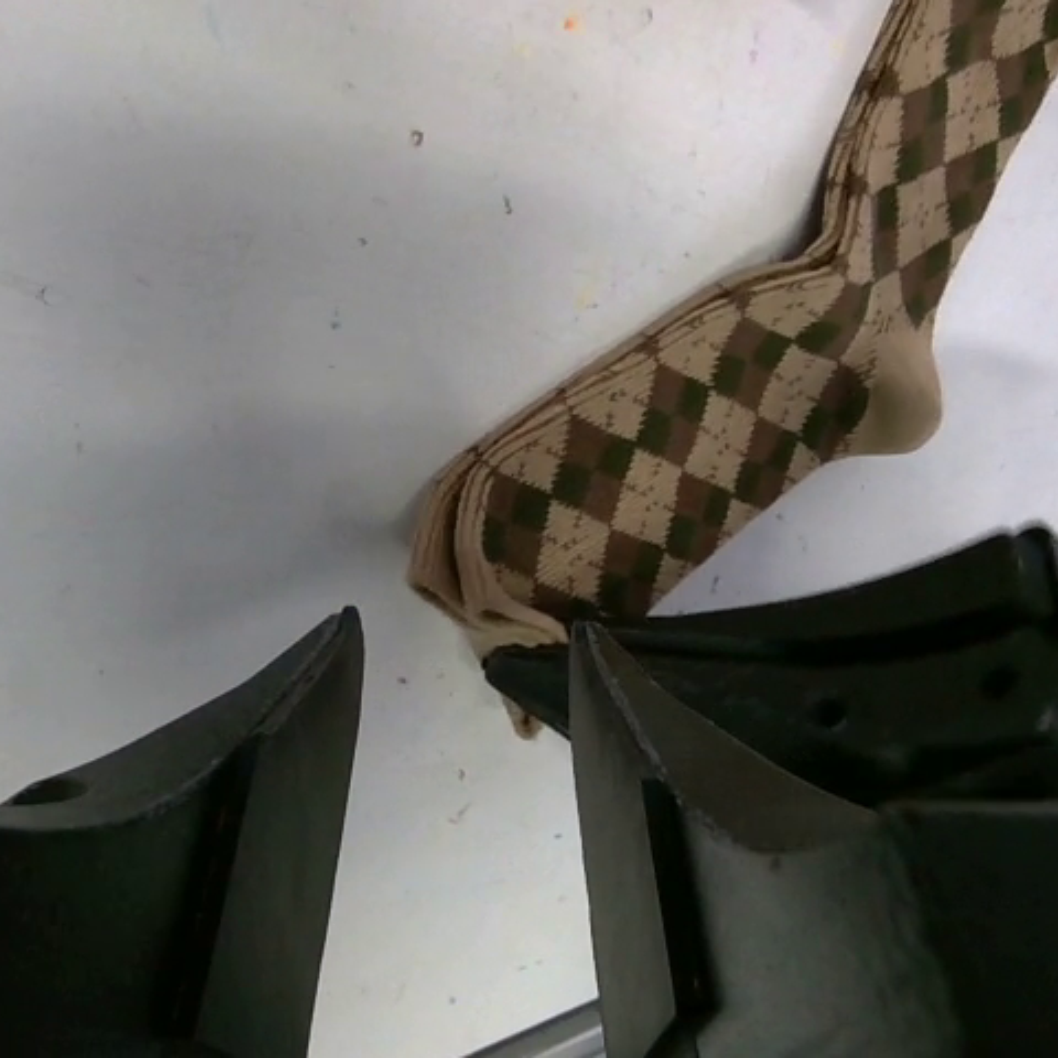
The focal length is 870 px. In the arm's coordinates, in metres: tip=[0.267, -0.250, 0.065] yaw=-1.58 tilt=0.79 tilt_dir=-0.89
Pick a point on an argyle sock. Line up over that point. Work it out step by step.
Argyle sock: at (794, 364)
Where the gripper would land: (322, 534)
Gap right in the image ≈ 0.142 m
Gap up in the image ≈ 0.022 m
Image right, in the arm's axes = (cos(yaw), sin(yaw)) = (cos(-1.58), sin(-1.58)) = (-0.009, -1.000)
Image up, in the arm's axes = (-sin(yaw), cos(yaw)) = (1.000, -0.009)
Move = gap right × image right + gap up × image up = 0.142 × (-0.009, -1.000) + 0.022 × (1.000, -0.009) = (0.021, -0.142) m
New position = tip + move = (0.267, -0.250) + (0.021, -0.142) = (0.288, -0.392) m
Length of the move = √(0.021² + (-0.142)²) = 0.144 m
Already lined up (within 0.02 m)? 0.144 ≥ 0.02, so no
